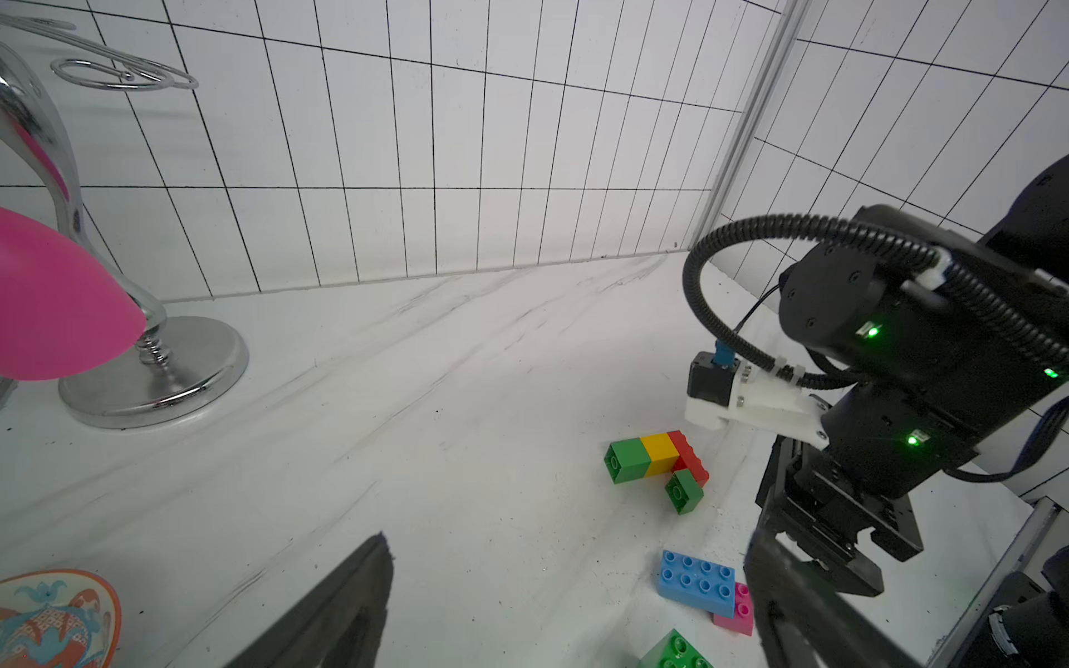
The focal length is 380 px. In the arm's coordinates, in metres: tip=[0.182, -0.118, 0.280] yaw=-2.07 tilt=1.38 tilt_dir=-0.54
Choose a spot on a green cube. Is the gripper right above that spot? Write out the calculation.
Green cube: at (685, 492)
Going straight down, the gripper lands: below the picture
Offset right in the picture ≈ 0.192 m
Offset up in the picture ≈ 0.172 m
Picture right, in the arm's axes = (cos(yaw), sin(yaw)) = (cos(-2.07), sin(-2.07)) = (-0.479, -0.878)
Picture up, in the arm's axes = (-sin(yaw), cos(yaw)) = (0.878, -0.479)
Move = offset right · picture right + offset up · picture up = 0.192 · (-0.479, -0.878) + 0.172 · (0.878, -0.479) = (0.059, -0.251) m
New position = tip + move = (0.182, -0.118) + (0.059, -0.251) = (0.241, -0.369) m
Distance to move = √(0.059² + (-0.251)²) = 0.258 m
Lined up (within 0.02 m)? 0.258 ≥ 0.02, so no
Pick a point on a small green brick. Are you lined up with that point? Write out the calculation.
Small green brick: at (625, 457)
Going straight down, the gripper lands: below the picture
Offset right in the picture ≈ 0.130 m
Offset up in the picture ≈ 0.201 m
Picture right, in the arm's axes = (cos(yaw), sin(yaw)) = (cos(-2.07), sin(-2.07)) = (-0.479, -0.878)
Picture up, in the arm's axes = (-sin(yaw), cos(yaw)) = (0.878, -0.479)
Move = offset right · picture right + offset up · picture up = 0.130 · (-0.479, -0.878) + 0.201 · (0.878, -0.479) = (0.114, -0.210) m
New position = tip + move = (0.182, -0.118) + (0.114, -0.210) = (0.296, -0.328) m
Distance to move = √(0.114² + (-0.210)²) = 0.239 m
Lined up (within 0.02 m)? 0.239 ≥ 0.02, so no
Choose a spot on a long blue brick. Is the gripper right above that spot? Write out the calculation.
Long blue brick: at (696, 583)
Going straight down, the gripper lands: below the picture
Offset right in the picture ≈ 0.031 m
Offset up in the picture ≈ -0.009 m, after correcting for the viewing angle (in raw pixels, the point is above the landing spot)
Picture right, in the arm's axes = (cos(yaw), sin(yaw)) = (cos(-2.07), sin(-2.07)) = (-0.479, -0.878)
Picture up, in the arm's axes = (-sin(yaw), cos(yaw)) = (0.878, -0.479)
Move = offset right · picture right + offset up · picture up = 0.031 · (-0.479, -0.878) + (-0.009) · (0.878, -0.479) = (-0.023, -0.023) m
New position = tip + move = (0.182, -0.118) + (-0.023, -0.023) = (0.159, -0.141) m
Distance to move = √((-0.023)² + (-0.023)²) = 0.033 m
Lined up (within 0.02 m)? 0.033 ≥ 0.02, so no
